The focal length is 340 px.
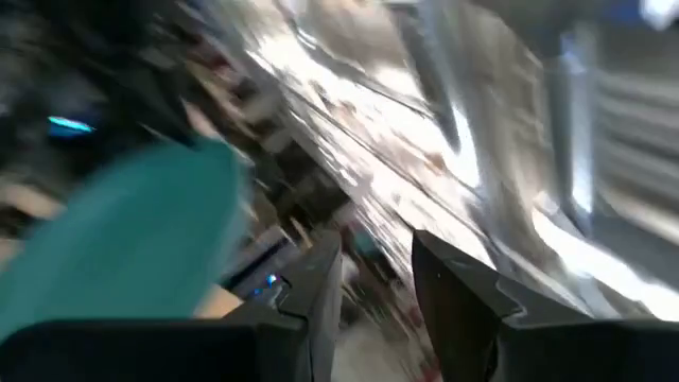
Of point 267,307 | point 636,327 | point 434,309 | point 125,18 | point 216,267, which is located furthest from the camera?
point 125,18

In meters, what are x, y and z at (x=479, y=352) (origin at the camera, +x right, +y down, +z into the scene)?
(0.026, 0.030, 0.063)

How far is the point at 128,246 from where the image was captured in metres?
0.258

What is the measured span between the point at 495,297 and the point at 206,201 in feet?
0.732

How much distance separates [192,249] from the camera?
229 millimetres

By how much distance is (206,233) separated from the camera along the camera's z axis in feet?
0.755

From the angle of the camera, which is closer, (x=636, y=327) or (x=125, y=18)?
(x=636, y=327)

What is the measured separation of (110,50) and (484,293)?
31.9 centimetres

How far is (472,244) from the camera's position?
4.732 m

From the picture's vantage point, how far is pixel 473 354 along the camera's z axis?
0.065m

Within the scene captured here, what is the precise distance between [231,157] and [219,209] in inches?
1.74

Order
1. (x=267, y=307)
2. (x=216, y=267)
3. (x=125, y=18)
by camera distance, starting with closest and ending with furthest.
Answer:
(x=267, y=307) < (x=216, y=267) < (x=125, y=18)

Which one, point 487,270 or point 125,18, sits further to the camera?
point 125,18

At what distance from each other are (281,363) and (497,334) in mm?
35

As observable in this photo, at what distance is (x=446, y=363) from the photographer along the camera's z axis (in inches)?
3.12

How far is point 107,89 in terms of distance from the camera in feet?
0.911

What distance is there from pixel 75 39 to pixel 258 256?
1.962m

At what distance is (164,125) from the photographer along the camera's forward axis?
0.296 meters

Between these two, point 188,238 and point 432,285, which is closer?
point 432,285

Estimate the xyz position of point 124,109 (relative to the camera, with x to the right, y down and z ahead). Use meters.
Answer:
(-0.179, -0.065, 0.287)

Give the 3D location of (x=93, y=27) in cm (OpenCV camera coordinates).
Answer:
(-18.9, -12.5, 26.5)

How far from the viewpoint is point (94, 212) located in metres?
0.282
